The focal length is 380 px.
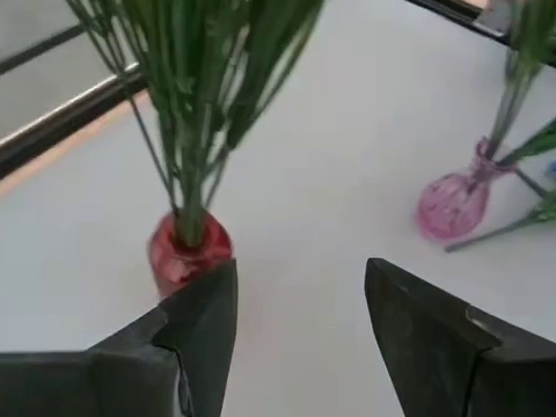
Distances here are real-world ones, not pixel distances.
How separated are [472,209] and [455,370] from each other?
0.332 metres

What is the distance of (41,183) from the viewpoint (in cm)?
36.3

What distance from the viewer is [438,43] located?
617 mm

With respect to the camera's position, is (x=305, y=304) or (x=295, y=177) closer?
(x=305, y=304)

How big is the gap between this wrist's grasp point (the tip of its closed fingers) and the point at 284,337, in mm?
228

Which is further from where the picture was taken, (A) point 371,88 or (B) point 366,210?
(A) point 371,88

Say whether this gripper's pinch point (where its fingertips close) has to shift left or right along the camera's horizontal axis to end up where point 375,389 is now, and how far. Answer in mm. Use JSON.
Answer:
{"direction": "right", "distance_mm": 73}

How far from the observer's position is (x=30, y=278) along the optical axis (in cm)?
31.1

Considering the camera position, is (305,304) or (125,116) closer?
(305,304)

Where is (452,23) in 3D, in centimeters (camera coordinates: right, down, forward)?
(30.2, -32.1, 65.7)

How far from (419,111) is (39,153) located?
18.34 inches

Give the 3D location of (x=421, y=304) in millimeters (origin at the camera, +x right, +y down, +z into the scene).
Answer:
(29, 19, 76)

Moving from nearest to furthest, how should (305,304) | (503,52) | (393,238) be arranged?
(305,304) → (393,238) → (503,52)

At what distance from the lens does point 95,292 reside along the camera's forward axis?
31.4 centimetres

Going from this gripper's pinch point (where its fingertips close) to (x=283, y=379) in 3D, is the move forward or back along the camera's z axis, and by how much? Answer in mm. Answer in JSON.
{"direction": "forward", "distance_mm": 191}

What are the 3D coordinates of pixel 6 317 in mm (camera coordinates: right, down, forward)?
(-218, 88, 291)

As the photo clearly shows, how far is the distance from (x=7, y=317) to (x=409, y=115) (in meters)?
0.497

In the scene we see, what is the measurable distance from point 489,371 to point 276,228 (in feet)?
1.062

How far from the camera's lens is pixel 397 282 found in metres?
0.087

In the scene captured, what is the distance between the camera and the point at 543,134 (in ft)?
0.915

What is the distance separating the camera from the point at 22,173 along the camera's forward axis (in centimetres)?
36.7

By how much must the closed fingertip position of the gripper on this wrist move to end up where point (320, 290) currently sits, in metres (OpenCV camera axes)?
(0.032, 0.056, 0.239)

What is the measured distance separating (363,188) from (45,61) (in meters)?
1.854

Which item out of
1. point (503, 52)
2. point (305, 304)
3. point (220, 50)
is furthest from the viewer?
point (503, 52)

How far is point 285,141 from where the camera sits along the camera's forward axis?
44.6 centimetres

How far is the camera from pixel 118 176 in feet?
1.252
